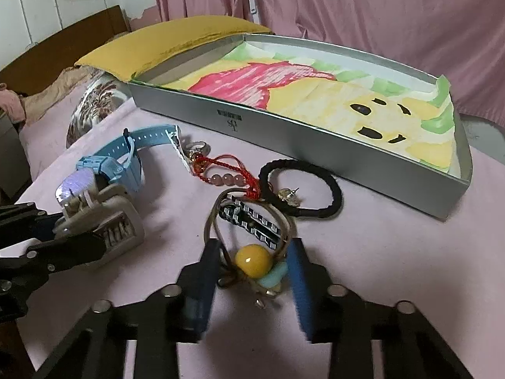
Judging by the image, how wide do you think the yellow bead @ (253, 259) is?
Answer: About 0.7 in.
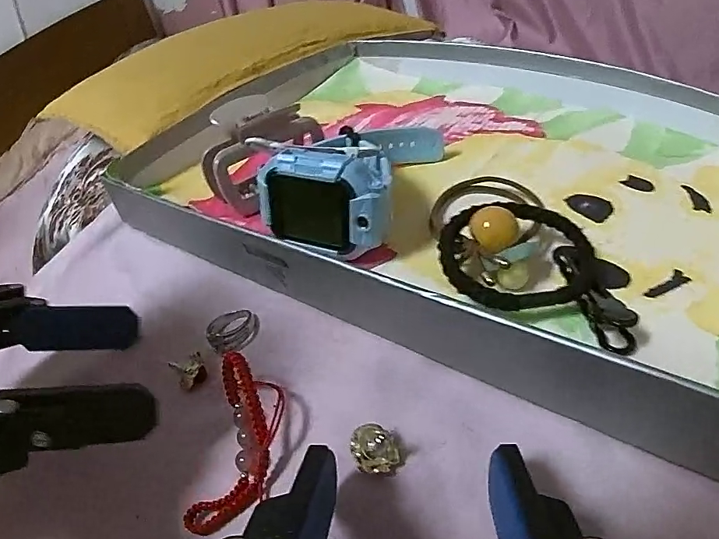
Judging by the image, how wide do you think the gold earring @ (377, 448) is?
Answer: About 0.6 in.
